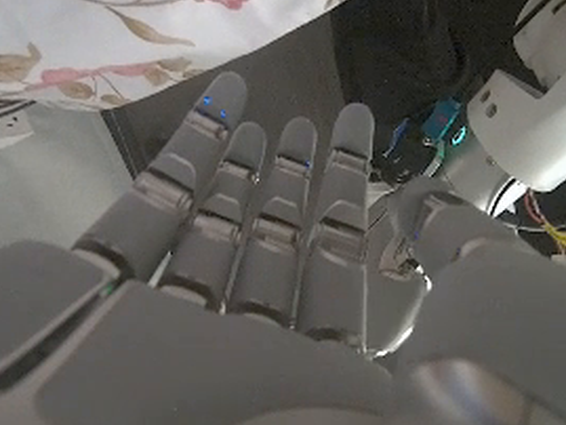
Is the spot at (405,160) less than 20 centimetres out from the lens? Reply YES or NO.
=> NO
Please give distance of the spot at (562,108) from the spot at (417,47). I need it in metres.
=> Estimated: 0.580 metres.
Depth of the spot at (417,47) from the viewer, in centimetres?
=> 77.4 centimetres or so.
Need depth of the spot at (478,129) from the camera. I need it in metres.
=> 0.279 metres from the camera.
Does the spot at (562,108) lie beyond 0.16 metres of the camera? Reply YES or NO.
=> YES
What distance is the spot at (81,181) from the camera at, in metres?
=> Maybe 0.757 metres.
